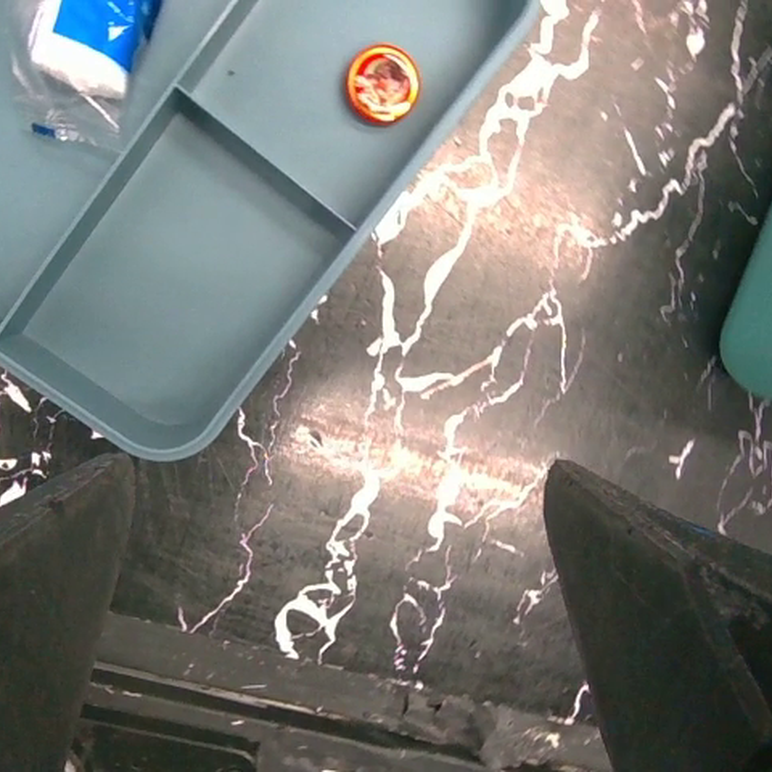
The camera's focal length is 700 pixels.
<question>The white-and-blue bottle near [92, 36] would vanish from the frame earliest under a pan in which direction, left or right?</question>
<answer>Right.</answer>
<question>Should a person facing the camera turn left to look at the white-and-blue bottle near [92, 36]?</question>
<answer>No.</answer>
